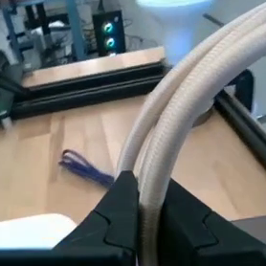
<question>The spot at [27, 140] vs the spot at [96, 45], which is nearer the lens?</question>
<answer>the spot at [27, 140]</answer>
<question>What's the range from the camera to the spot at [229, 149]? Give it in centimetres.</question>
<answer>about 37.9 cm</answer>
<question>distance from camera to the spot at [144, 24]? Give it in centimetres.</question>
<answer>about 324.5 cm</answer>
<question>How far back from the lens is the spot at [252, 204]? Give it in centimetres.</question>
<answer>about 31.1 cm</answer>
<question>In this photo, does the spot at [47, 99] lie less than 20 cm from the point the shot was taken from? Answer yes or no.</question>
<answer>no</answer>
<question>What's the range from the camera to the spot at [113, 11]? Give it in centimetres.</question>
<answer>about 226.0 cm</answer>
